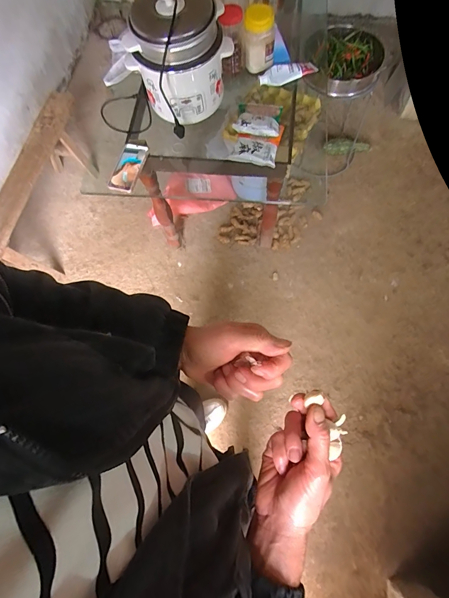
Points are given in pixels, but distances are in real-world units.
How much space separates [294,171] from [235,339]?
146.9 centimetres

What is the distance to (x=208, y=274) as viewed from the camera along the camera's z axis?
1.466 meters

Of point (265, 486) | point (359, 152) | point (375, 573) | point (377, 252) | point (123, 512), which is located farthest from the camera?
point (359, 152)

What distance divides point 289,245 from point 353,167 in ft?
1.794

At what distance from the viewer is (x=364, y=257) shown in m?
1.472

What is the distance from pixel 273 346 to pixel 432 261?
4.749 ft

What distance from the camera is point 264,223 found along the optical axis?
1.307 meters

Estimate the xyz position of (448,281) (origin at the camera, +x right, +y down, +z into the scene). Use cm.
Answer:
(97.8, -7.7, 140.7)

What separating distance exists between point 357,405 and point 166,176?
1.253 metres

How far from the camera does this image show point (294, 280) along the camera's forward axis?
142.8 centimetres

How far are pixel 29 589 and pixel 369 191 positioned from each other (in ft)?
5.779

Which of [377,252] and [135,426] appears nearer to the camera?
[135,426]

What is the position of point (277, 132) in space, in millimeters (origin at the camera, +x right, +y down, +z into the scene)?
(153, -483, 936)

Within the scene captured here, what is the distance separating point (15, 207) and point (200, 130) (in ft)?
2.877

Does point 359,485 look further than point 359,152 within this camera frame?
No

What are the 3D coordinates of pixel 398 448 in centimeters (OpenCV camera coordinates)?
(65.0, 55.9, 120.2)

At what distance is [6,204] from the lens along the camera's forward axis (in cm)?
123.3

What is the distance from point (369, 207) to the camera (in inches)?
61.12

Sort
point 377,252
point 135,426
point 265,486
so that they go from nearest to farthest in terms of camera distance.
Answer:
1. point 135,426
2. point 265,486
3. point 377,252

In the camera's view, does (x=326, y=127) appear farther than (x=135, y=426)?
Yes

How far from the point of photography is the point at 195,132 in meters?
1.553

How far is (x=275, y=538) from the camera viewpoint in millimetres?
309

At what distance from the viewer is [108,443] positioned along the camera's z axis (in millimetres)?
203
